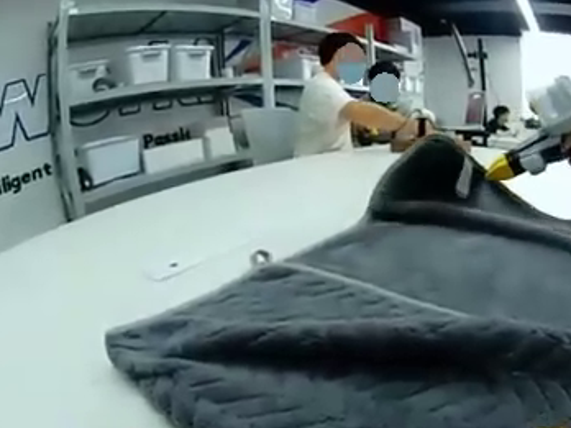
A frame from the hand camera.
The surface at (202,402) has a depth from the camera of 156mm.
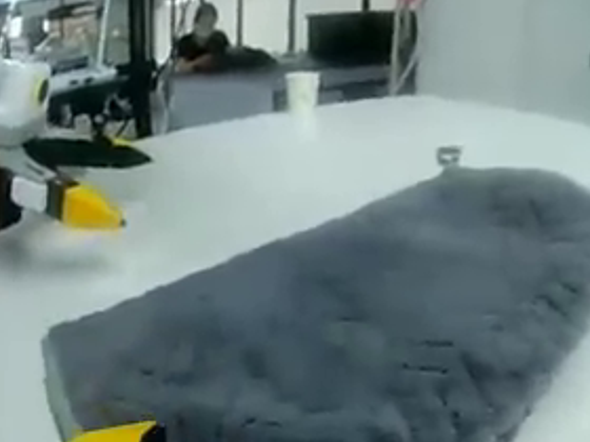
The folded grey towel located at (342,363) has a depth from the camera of 172mm.
